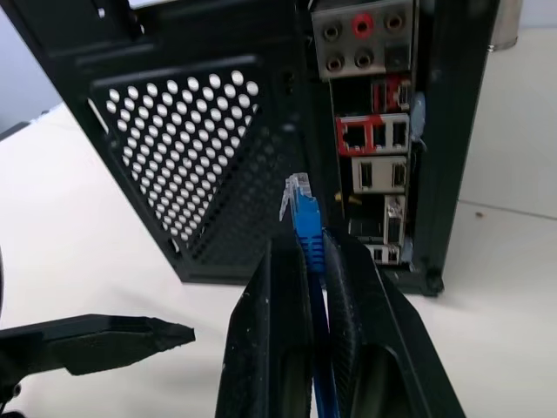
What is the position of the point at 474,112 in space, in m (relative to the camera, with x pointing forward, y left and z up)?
(0.143, -0.084, 0.040)

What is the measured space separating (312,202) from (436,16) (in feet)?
0.279

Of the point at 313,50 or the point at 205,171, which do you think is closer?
the point at 313,50

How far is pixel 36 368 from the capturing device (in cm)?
14.9

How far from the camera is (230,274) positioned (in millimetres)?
252

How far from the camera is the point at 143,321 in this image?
15.4 cm

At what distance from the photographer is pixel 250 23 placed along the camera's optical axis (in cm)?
13.1

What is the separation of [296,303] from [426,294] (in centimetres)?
18.9

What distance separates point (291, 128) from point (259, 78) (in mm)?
27

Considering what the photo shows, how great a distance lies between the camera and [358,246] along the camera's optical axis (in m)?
0.080

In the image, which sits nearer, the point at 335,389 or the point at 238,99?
the point at 335,389

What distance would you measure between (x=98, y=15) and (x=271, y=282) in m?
0.135

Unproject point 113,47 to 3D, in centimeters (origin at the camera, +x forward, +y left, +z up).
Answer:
(14.6, 6.9, 7.0)

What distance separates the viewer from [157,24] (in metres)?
0.137

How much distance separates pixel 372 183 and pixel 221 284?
14.3cm

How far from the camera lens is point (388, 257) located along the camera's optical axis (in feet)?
0.700

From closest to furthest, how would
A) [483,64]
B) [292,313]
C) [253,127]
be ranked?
[292,313] → [483,64] → [253,127]

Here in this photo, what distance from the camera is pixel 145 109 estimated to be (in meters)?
0.167

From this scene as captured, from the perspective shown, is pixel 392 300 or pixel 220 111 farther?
pixel 220 111

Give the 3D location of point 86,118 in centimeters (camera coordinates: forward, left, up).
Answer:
(17.7, 9.8, 4.7)

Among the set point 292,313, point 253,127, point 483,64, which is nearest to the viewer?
point 292,313

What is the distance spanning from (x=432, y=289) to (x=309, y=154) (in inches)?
4.88

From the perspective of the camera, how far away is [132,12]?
13.6 cm
